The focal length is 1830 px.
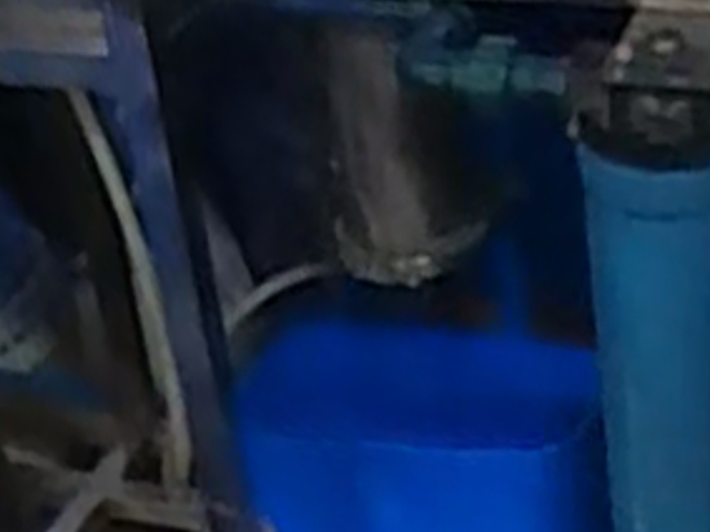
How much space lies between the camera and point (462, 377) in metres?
1.649

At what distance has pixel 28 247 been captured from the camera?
7.403ft

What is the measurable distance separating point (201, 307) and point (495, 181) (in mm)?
250

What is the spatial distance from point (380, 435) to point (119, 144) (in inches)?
16.57

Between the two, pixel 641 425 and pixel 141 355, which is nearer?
pixel 641 425

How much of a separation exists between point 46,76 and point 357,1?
9.81 inches

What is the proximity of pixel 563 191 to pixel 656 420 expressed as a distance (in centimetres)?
18.4

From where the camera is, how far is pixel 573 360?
1590 millimetres

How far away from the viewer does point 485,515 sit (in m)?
1.575

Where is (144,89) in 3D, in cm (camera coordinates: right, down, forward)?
(-14.3, -12.0, 124.9)

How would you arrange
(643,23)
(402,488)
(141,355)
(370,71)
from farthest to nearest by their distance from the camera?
1. (141,355)
2. (402,488)
3. (370,71)
4. (643,23)

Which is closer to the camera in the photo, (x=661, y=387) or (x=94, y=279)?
(x=661, y=387)

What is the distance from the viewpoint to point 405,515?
160.4cm

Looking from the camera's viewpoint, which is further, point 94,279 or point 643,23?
point 94,279

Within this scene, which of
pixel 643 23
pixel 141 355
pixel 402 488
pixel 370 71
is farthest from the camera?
pixel 141 355

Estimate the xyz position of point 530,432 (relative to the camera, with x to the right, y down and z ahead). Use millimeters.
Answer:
(149, 142, 1547)

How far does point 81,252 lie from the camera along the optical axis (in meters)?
2.034

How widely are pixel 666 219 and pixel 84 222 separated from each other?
940 mm

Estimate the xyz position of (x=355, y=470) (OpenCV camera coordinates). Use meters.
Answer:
(0.000, 0.179, 1.604)

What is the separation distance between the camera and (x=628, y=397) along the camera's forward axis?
1348mm

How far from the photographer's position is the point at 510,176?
1.368m

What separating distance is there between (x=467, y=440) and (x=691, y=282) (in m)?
0.362

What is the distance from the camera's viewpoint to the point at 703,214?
1.209 m
